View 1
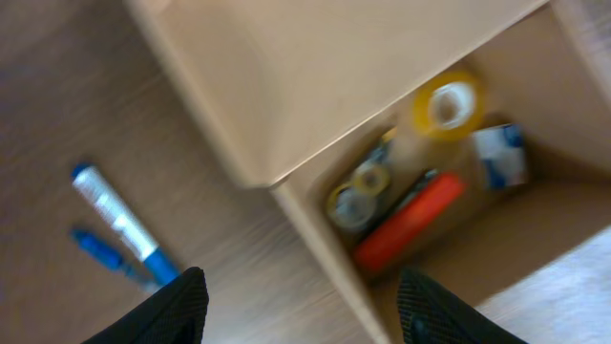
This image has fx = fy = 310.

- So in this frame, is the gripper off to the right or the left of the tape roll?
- left
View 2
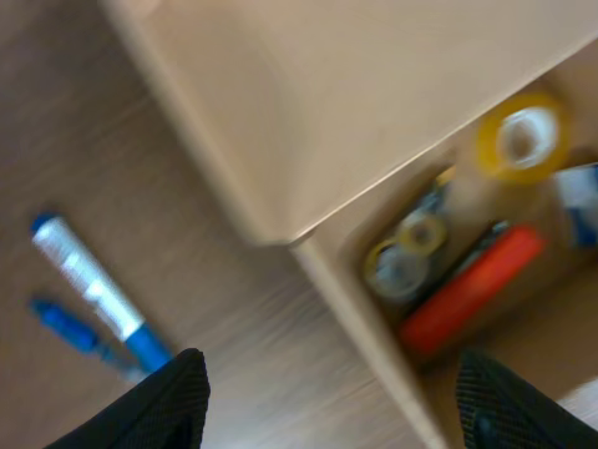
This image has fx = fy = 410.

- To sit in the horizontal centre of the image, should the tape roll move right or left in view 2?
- left
